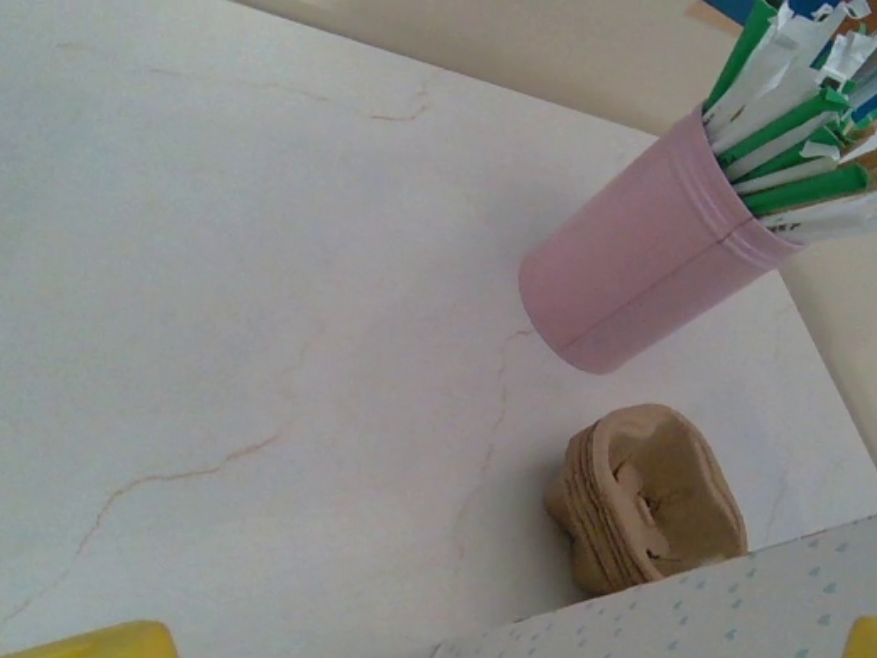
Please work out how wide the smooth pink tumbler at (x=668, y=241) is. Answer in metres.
approx. 0.10m

